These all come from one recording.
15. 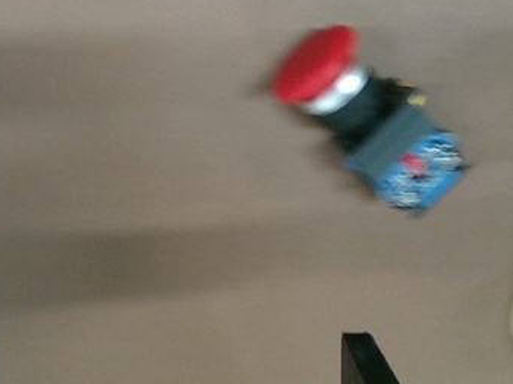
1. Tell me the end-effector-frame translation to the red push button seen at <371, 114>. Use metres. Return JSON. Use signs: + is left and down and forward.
{"left_m": -0.074, "down_m": -0.059, "forward_m": 0.066}
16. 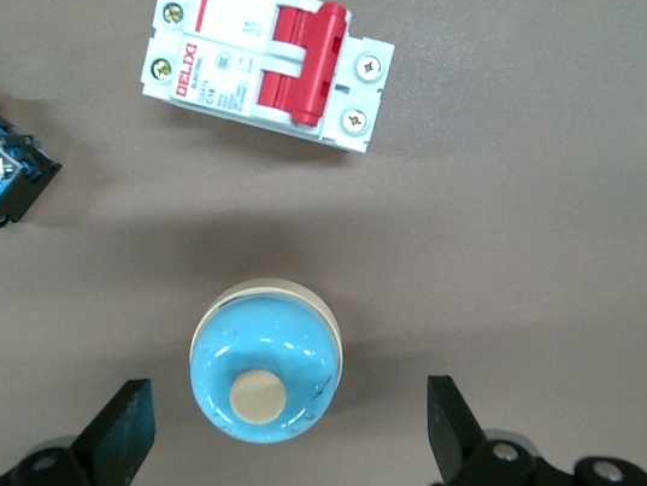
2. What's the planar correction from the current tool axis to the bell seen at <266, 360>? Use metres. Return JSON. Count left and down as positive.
{"left_m": 0.009, "down_m": -0.008}
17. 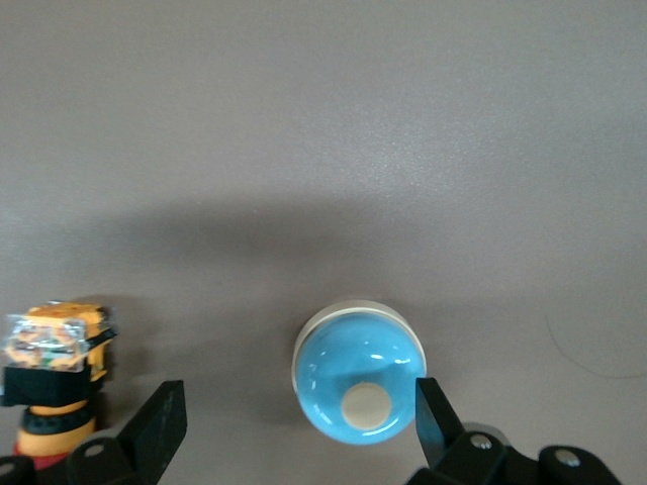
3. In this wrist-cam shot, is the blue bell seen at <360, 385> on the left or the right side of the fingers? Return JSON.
{"result": "right"}
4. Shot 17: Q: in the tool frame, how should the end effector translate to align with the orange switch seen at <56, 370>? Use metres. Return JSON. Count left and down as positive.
{"left_m": 0.106, "down_m": -0.004}
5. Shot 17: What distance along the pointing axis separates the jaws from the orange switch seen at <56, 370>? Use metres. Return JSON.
{"result_m": 0.006}
